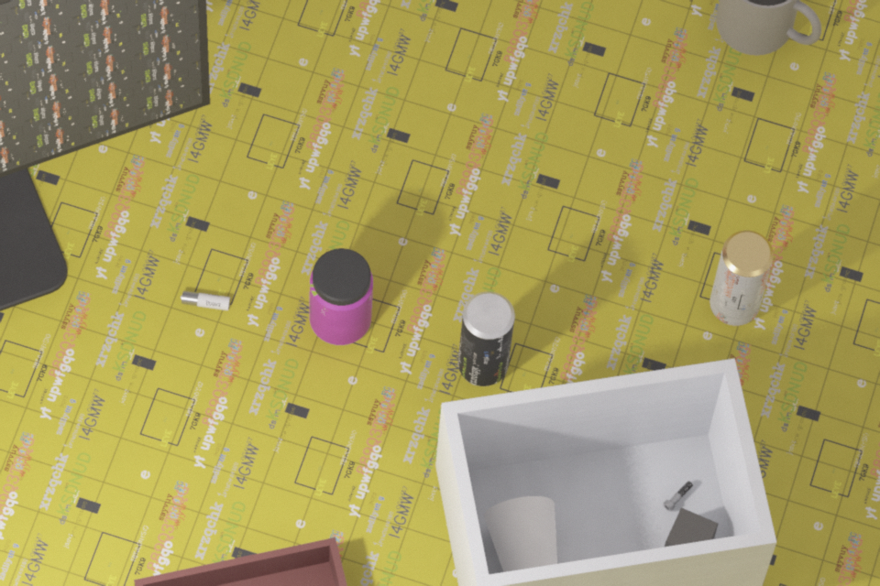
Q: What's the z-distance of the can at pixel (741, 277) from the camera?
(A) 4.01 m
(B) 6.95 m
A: (A)
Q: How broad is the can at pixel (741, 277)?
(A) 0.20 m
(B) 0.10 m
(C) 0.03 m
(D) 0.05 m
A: (D)
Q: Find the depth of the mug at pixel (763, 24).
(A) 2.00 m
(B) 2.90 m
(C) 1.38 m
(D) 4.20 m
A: (D)
